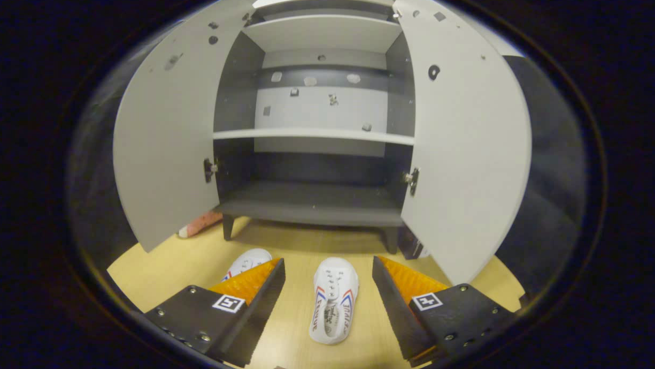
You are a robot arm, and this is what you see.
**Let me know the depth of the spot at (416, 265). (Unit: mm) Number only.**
324

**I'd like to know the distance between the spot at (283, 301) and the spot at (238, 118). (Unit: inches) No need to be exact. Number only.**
21

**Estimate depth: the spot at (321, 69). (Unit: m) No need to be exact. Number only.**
0.50

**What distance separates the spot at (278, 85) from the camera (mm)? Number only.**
527

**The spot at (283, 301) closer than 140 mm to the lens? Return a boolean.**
false

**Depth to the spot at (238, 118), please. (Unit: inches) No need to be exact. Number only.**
17

